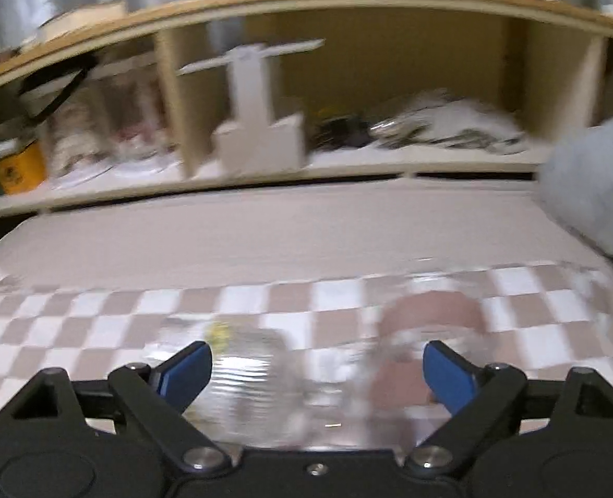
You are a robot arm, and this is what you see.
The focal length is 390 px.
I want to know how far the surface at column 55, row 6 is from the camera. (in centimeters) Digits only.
69.5
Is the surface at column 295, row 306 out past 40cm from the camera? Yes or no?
no
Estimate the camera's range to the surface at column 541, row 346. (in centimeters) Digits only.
24.3
